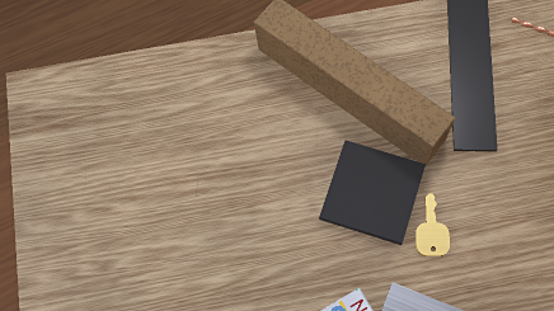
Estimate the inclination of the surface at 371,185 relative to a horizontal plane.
0°
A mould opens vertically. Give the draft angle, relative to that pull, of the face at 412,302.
90°
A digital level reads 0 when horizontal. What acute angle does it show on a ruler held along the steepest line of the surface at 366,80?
0°
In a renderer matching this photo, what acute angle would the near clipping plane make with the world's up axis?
70°
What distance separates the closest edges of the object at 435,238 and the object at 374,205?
7 millimeters
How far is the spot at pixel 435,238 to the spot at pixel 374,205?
50 millimeters
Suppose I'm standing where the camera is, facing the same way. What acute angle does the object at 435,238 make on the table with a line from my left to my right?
88°
